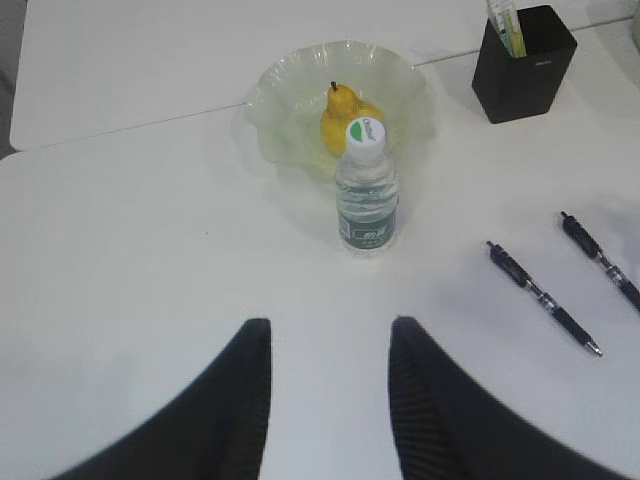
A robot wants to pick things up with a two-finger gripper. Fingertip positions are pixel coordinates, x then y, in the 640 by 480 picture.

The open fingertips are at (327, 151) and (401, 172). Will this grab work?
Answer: Yes

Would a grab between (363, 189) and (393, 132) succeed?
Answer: Yes

